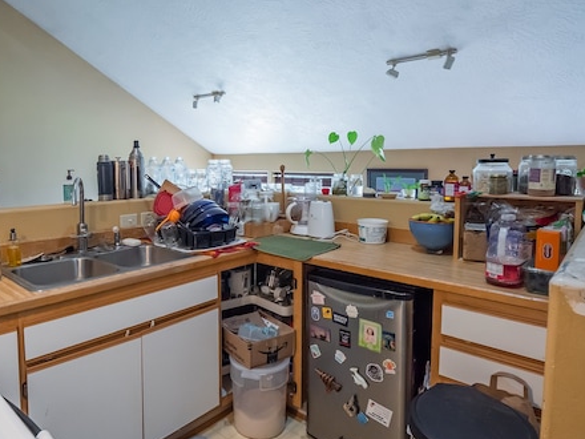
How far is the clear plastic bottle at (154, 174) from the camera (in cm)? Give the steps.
Edges: (150, 157), (155, 193)
Real span across the line of sight ≈ 23.4 cm
Span in the image = √((155 − 150)² + (193 − 157)²) = 36 px
Focal length ≈ 410 px
Depth = focal length × real span / span in the image = 410 × 23.4 / 36 = 266.5 cm
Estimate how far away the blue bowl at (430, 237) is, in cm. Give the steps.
Edges: (410, 232), (453, 232)
Real span across the line of sight ≈ 19.8 cm
Span in the image = 453 − 410 = 43 px
Depth = focal length × real span / span in the image = 410 × 19.8 / 43 = 188.8 cm
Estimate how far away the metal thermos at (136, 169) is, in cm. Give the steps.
Edges: (135, 139), (138, 198)
Real span across the line of sight ≈ 34.0 cm
Span in the image = √((138 − 135)² + (198 − 139)²) = 59 px
Depth = focal length × real span / span in the image = 410 × 34.0 / 59 = 236.3 cm
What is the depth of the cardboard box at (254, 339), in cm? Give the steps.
Edges: (222, 337), (295, 337)
Real span across the line of sight ≈ 33.7 cm
Span in the image = 295 − 222 = 73 px
Depth = focal length × real span / span in the image = 410 × 33.7 / 73 = 189.3 cm
